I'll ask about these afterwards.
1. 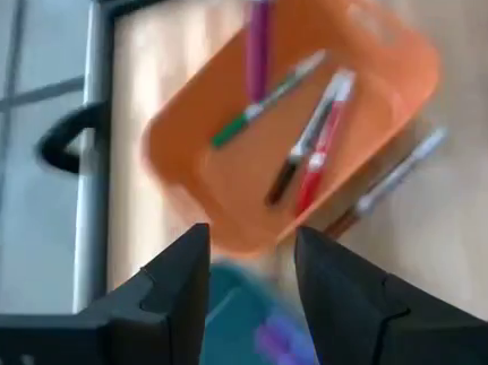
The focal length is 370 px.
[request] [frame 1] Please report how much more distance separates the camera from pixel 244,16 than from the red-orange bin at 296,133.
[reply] About 5.7 cm
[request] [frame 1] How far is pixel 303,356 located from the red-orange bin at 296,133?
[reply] About 18.9 cm
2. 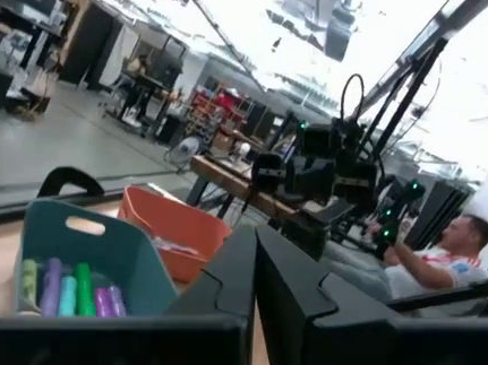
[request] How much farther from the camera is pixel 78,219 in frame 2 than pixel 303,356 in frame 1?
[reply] 15.0 cm
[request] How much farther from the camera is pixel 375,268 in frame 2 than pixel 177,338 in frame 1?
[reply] 223.8 cm
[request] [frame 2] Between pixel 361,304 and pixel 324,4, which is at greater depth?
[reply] Pixel 324,4
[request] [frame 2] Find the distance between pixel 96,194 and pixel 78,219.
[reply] About 23.3 cm
